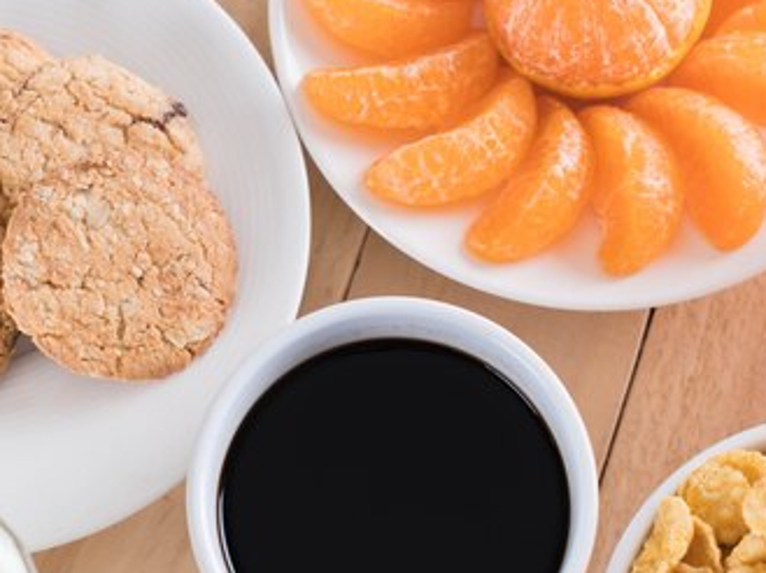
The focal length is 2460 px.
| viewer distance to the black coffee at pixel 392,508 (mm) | 542 |
